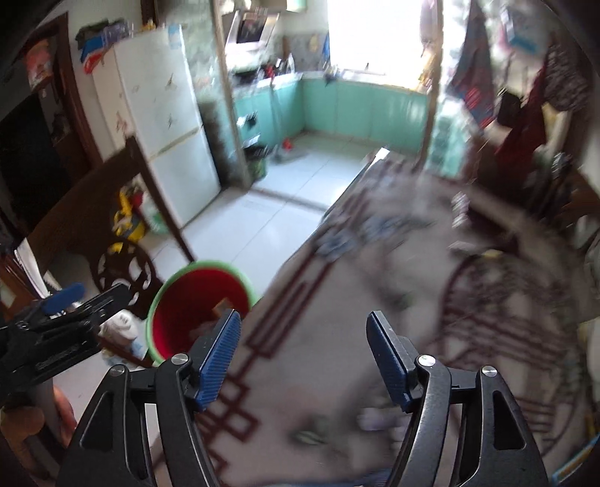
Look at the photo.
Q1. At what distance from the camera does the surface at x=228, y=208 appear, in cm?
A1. 169.2

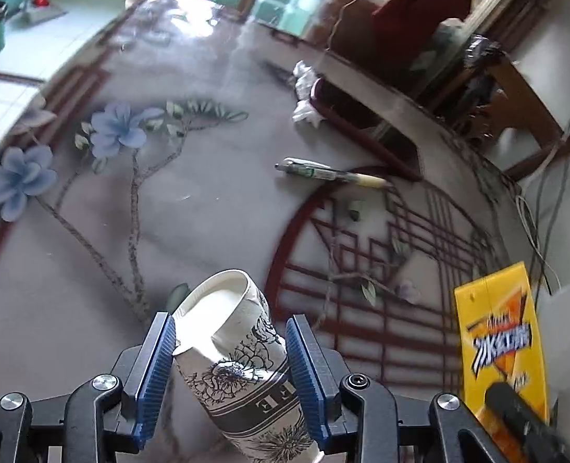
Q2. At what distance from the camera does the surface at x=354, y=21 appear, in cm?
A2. 79.2

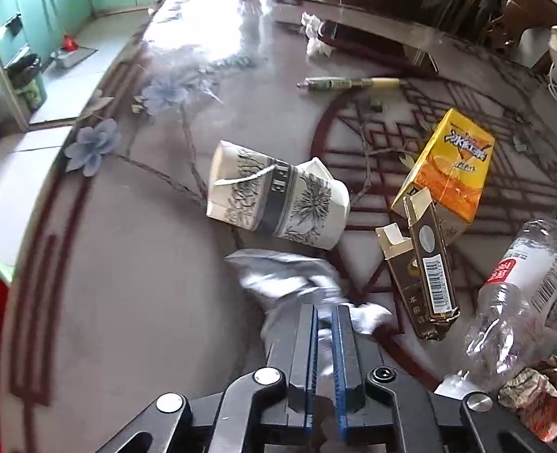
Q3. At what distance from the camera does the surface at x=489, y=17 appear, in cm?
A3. 63.7

